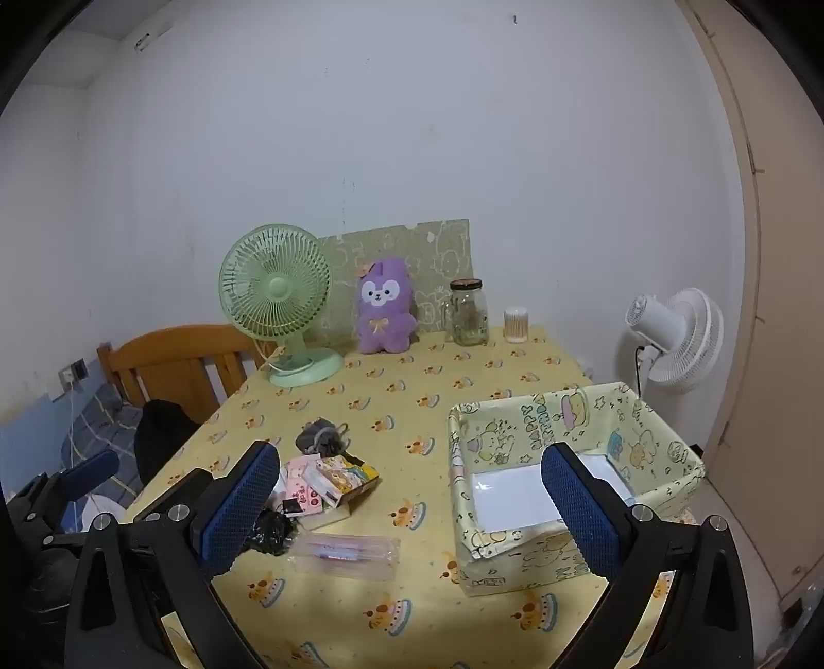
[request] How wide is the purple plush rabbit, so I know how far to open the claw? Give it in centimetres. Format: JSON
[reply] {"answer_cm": 11.8}
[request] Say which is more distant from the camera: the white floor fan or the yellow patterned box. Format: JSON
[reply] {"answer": "white floor fan"}
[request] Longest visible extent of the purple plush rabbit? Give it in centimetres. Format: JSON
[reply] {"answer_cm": 22.2}
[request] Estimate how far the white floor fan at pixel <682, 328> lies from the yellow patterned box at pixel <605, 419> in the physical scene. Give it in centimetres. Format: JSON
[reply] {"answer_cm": 54.8}
